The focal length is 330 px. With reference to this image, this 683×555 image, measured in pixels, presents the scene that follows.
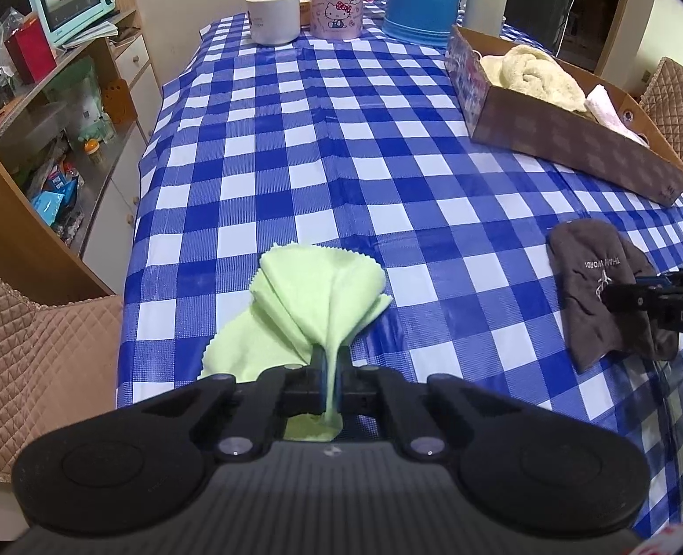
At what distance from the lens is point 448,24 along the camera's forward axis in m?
0.407

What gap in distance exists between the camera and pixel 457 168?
0.864 feet

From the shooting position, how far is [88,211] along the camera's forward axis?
0.627m

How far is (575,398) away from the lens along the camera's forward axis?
0.164 meters

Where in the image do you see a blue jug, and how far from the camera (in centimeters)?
(418,15), 39.5 centimeters

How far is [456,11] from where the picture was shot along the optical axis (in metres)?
0.397

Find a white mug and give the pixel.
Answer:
(273, 17)

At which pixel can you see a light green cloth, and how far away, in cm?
(317,296), 16.2 cm

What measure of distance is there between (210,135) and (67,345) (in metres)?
0.549

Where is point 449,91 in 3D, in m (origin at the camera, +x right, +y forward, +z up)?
(0.134, 0.338, 0.225)

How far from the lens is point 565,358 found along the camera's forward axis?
179mm

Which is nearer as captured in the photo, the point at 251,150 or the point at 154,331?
the point at 154,331

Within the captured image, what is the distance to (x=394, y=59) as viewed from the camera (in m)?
0.383

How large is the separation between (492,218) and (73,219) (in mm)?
826

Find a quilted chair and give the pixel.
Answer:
(47, 345)

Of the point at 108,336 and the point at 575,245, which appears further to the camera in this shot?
the point at 108,336

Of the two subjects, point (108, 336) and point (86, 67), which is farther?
point (86, 67)

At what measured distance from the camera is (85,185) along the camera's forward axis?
663mm

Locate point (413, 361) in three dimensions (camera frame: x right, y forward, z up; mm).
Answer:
(41, 179, -48)

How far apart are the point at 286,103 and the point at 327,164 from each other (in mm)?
116

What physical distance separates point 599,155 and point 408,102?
22.3cm

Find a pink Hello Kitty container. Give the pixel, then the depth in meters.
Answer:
(336, 12), 0.384 meters
